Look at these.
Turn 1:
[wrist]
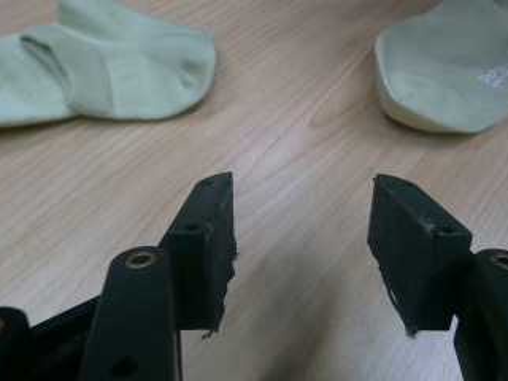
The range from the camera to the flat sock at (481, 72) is 176 mm.
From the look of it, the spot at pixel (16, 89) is 164 mm from the camera.
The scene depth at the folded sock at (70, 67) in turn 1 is 165 mm.
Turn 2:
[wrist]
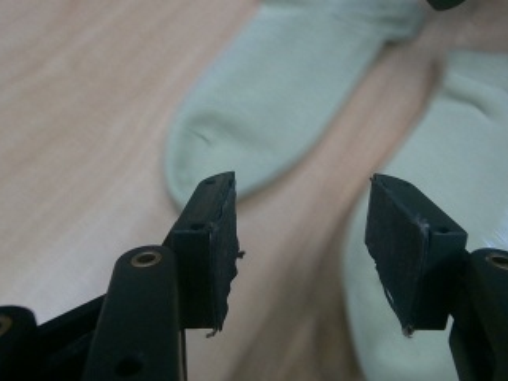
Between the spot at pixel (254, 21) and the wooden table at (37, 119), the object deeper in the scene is the spot at pixel (254, 21).
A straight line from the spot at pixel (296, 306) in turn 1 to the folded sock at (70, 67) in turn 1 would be 147 mm long.
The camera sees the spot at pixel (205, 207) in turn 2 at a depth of 85 mm.
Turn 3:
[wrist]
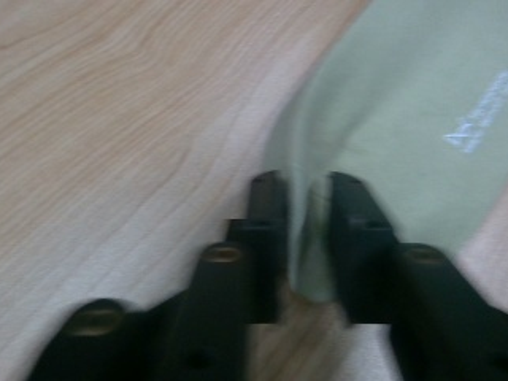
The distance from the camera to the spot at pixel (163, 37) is 148 mm.
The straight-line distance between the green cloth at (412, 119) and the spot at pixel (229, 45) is 80 mm.
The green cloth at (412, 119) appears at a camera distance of 110 mm.
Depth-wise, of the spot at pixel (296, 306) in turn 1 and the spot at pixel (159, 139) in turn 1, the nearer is the spot at pixel (296, 306) in turn 1.
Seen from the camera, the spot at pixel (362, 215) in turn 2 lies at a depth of 153 mm.
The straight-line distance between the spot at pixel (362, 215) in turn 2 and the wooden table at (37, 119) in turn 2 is 171 mm.
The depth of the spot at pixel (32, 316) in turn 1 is 114 mm.
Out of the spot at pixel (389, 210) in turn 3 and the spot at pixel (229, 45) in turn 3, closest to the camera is the spot at pixel (389, 210) in turn 3.
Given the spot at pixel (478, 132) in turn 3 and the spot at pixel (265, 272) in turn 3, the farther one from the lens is the spot at pixel (478, 132) in turn 3.
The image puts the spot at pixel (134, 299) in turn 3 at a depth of 112 mm.
